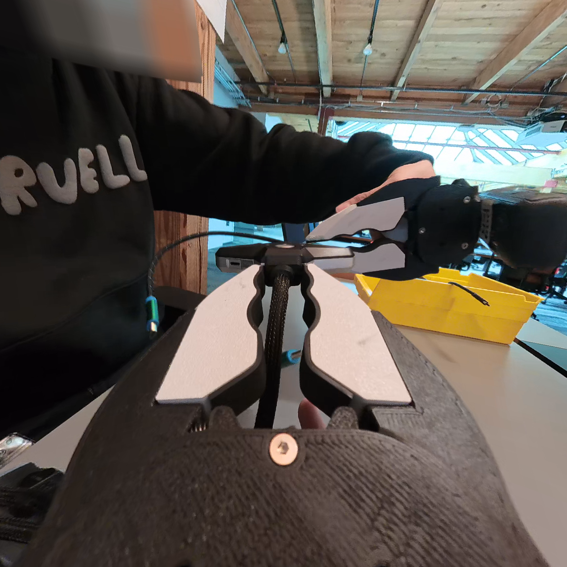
**Question:** how far away is pixel (x=482, y=333) from pixel (x=392, y=185)
In cm, please. Number only.
**Answer:** 42.7

**Question:** What distance is pixel (x=73, y=322) from the camera at? In cm, please. Number only.
**Answer:** 25.5

**Question:** In the actual world, pixel (x=242, y=22) is how far from pixel (x=240, y=228)? In cm, please. Number only.
**Answer:** 286.4

**Question:** Pixel (x=392, y=185) and pixel (x=450, y=302): which one is nearer to the camera?
**Answer:** pixel (x=392, y=185)

**Question:** Tell me how far it is between pixel (x=29, y=179) and pixel (x=450, y=302). In cm, please. Number only.
**Answer:** 61.3

**Question:** Depth estimate for pixel (x=240, y=228), please. In cm, please. Number only.
**Answer:** 409.1

**Question:** Guess how far pixel (x=242, y=22) is from the lens. In cm, please. Number only.
**Answer:** 338.9

